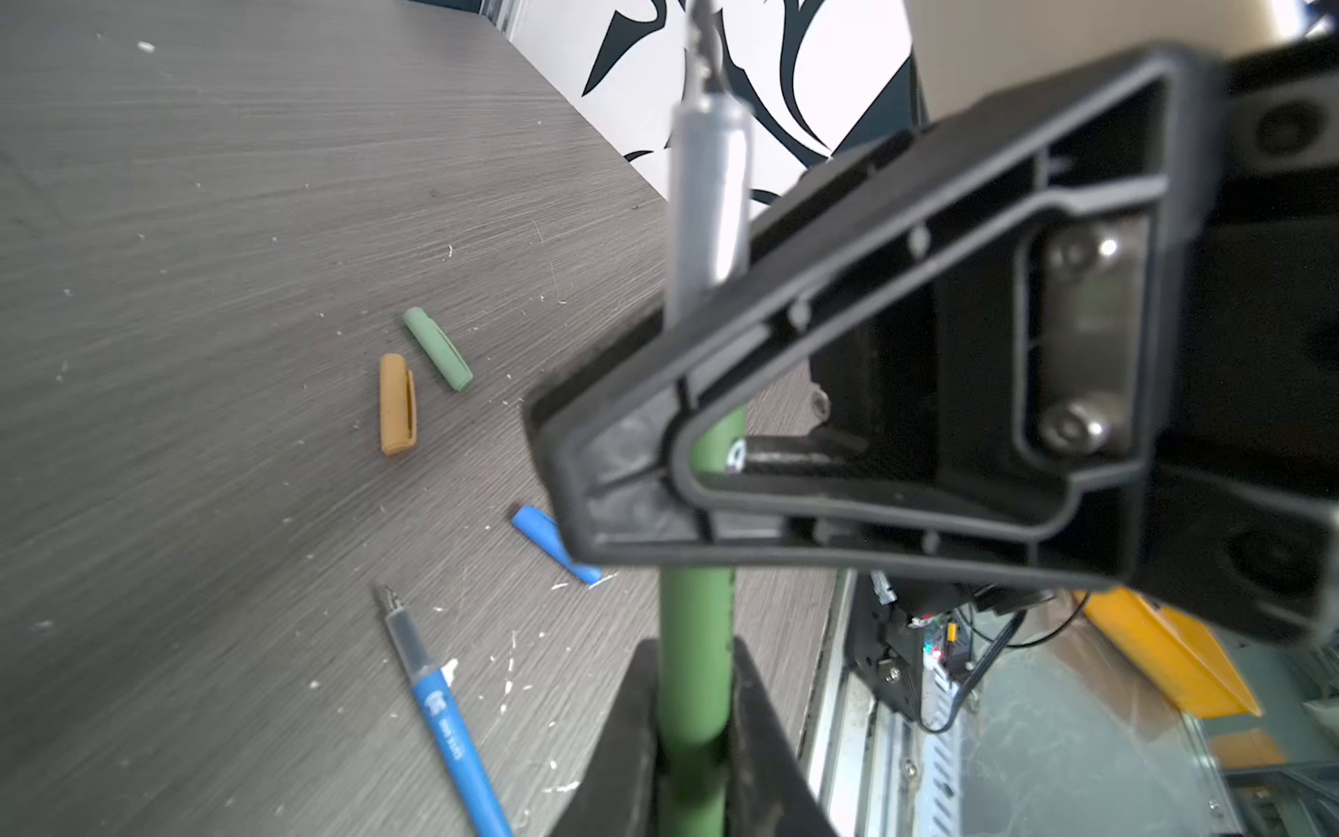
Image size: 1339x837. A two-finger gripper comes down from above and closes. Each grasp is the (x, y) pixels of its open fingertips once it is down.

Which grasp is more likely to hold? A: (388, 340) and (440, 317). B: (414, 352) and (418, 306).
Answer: A

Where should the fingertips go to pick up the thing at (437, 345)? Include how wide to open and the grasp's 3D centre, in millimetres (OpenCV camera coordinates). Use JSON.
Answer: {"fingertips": [[382, 306], [478, 406]], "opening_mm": 85, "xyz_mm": [-162, -26, 295]}

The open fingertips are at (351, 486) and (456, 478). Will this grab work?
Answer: No

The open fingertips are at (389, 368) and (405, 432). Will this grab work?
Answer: No

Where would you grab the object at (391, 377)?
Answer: [[396, 347], [398, 481]]

